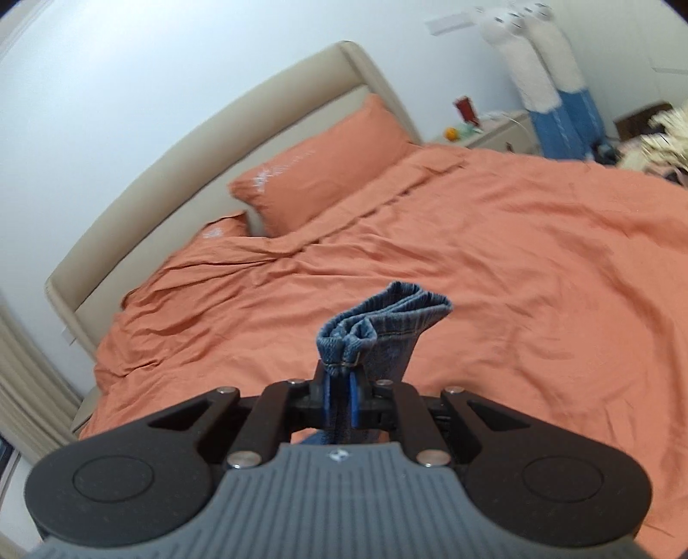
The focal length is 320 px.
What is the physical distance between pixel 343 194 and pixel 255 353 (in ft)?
2.109

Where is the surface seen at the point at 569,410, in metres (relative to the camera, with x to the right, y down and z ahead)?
(0.214, 0.113, 0.227)

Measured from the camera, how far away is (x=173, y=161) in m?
1.159

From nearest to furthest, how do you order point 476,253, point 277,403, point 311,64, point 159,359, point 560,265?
point 277,403, point 560,265, point 476,253, point 159,359, point 311,64

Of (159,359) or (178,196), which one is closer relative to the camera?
(159,359)

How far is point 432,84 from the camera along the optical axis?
4.353 ft

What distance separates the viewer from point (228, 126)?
3.817 ft

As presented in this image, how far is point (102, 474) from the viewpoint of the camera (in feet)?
0.135

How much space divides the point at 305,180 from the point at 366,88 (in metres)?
0.590

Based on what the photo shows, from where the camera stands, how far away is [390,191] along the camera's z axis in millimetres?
904

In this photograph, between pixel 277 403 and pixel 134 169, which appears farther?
pixel 134 169

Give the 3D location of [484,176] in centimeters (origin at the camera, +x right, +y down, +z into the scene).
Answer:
(34.5, -27.1, 67.7)

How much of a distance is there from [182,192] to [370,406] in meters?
1.399

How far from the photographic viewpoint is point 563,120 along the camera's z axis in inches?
42.69

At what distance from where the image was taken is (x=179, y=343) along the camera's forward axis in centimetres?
91.7

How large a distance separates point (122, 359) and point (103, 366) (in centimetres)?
17.4

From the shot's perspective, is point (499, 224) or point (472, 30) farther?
point (472, 30)

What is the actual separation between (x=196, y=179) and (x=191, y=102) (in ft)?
1.246

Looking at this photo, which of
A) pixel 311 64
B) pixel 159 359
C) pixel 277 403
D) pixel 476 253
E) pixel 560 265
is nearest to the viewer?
pixel 277 403

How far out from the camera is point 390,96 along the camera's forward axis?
1216 millimetres

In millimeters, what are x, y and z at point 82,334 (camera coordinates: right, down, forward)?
(-1367, 236, 1258)

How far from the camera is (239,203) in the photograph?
1.253 m

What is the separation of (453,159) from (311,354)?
2.348ft
